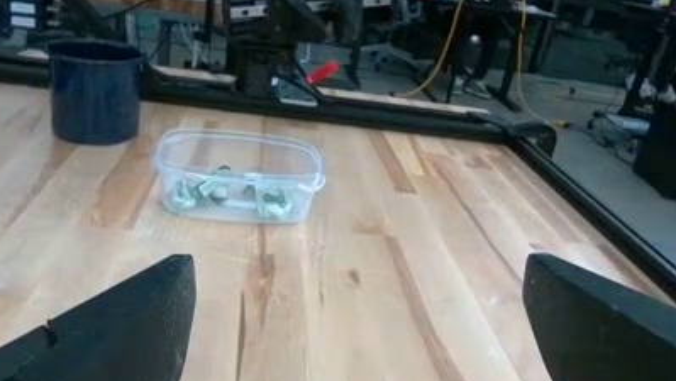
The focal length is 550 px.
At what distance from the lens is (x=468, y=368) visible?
1.146 ft

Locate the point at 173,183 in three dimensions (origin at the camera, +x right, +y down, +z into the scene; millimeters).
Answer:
(-136, -6, 455)

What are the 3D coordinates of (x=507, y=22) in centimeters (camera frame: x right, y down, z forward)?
(105.6, -104.8, 349.3)

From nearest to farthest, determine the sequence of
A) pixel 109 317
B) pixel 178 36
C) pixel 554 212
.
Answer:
pixel 109 317 < pixel 554 212 < pixel 178 36

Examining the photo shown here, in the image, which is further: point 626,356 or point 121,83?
point 121,83

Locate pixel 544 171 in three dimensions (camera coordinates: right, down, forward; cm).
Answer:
(25.7, -2.3, 69.8)

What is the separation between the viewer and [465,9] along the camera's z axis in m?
3.373

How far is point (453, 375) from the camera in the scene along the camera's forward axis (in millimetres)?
342

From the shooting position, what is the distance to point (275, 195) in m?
0.467

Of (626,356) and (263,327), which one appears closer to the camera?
(626,356)

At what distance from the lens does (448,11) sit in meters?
3.497

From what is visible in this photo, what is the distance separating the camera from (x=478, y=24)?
3.527 metres

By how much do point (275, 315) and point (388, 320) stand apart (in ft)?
0.254

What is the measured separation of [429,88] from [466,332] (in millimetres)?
3278

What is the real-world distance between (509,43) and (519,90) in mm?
475

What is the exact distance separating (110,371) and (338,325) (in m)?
0.304

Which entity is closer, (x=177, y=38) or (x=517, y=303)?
(x=517, y=303)

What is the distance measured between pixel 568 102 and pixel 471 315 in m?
4.320

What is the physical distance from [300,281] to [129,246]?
0.425 feet

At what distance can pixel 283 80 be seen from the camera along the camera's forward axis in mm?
760

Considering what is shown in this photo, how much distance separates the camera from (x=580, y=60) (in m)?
4.213

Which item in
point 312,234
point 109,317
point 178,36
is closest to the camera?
point 109,317

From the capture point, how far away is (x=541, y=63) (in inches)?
164.32
